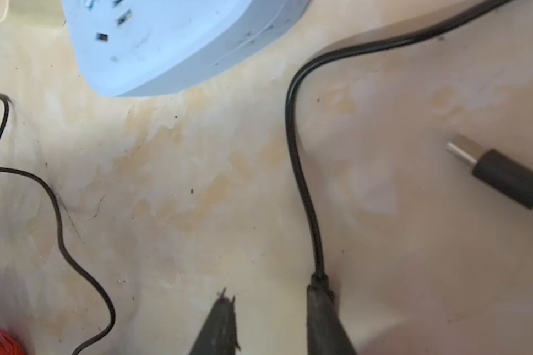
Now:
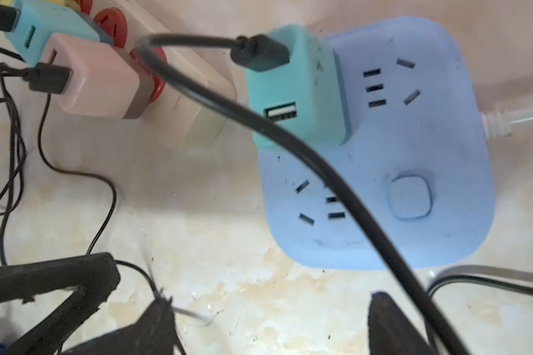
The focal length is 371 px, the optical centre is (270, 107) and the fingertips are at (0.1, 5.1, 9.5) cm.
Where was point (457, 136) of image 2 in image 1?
out of view
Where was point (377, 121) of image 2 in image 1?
out of view
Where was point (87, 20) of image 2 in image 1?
out of view
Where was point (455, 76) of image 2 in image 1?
out of view
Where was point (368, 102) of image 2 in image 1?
out of view
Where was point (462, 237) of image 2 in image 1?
out of view
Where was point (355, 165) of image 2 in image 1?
out of view
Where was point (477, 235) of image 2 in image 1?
out of view
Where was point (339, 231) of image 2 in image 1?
[128, 35]
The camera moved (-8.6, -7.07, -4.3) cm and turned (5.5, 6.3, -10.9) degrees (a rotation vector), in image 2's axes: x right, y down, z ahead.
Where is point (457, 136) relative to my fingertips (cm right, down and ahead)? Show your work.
Match in image 1: out of view, so can't triangulate
Estimated depth ~ 14.5 cm
Right of the camera = (x - centre x) * depth / focal length = (457 - 270) * 14.5 / 371 = 7.3 cm
Down from the camera = (y - centre y) * depth / focal length = (136 - 107) * 14.5 / 371 = 1.1 cm
From the fingertips = (right, down, depth) - fingertips = (7.3, 1.1, 14.5) - (0.1, 5.1, 9.5) = (7.2, -4.0, 5.0) cm
Between the fingers? no
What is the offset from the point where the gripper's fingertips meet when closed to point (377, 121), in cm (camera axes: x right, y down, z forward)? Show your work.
Match in image 1: out of view, so can't triangulate
Estimated depth ~ 15.9 cm
Right of the camera = (x - centre x) * depth / focal length = (377 - 270) * 15.9 / 371 = 4.6 cm
Down from the camera = (y - centre y) * depth / focal length = (121 - 107) * 15.9 / 371 = 0.6 cm
From the fingertips = (right, down, depth) - fingertips = (4.6, 0.6, 15.9) - (0.1, 5.1, 9.5) = (4.5, -4.5, 6.4) cm
Between the fingers? no
